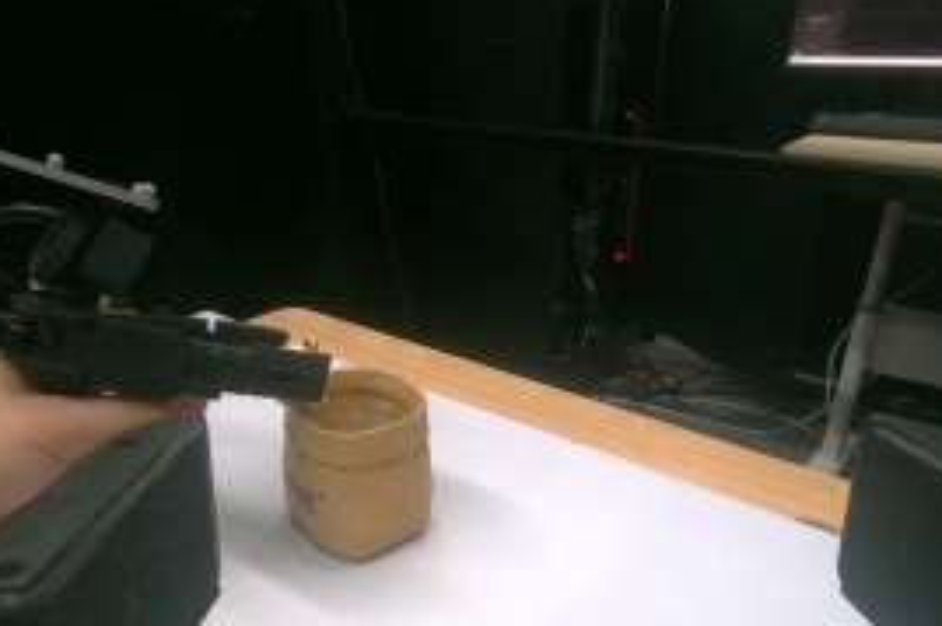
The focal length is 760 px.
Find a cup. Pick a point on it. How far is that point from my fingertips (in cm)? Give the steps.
Where the fingertips would meet: pixel (506, 446), depth ≈ 11.2 cm
Cup: pixel (358, 463), depth ≈ 36.5 cm
Forward = object depth - fingertip depth = 36.5 - 11.2 = 25.3 cm
Right of the fingertips ≈ -5.0 cm
Down from the fingertips ≈ 2.3 cm
Total distance = sqrt(forward^2 + right^2 + down^2) = sqrt(25.3^2 + (-5.0)^2 + 2.3^2) = 25.9 cm
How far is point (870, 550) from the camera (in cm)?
9.0
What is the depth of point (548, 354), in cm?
173.3
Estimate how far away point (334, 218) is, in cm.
153.9
